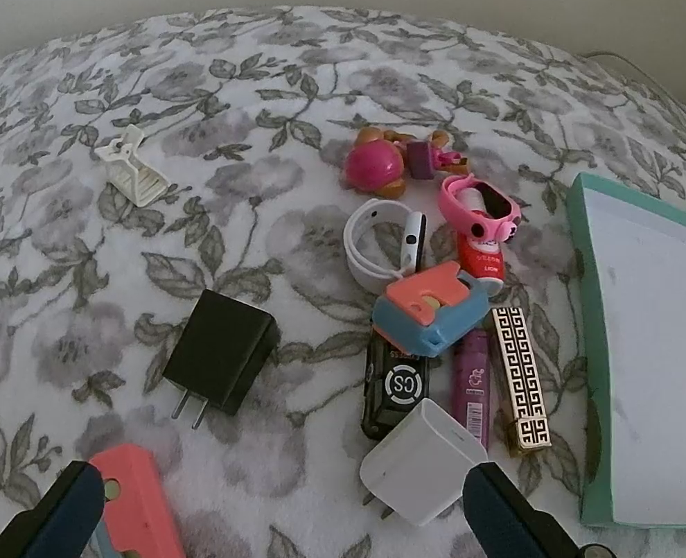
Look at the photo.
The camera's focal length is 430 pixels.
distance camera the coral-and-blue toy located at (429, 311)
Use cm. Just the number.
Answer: 19.3
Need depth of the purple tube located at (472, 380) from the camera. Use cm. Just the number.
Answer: 21.2
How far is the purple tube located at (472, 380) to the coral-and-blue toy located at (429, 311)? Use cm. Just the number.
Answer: 5.0
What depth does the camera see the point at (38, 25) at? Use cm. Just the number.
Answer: 49.6
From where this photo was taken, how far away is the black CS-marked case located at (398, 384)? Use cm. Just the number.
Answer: 19.4
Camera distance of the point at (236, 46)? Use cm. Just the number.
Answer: 41.8
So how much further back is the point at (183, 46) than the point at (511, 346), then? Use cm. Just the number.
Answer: 20.9
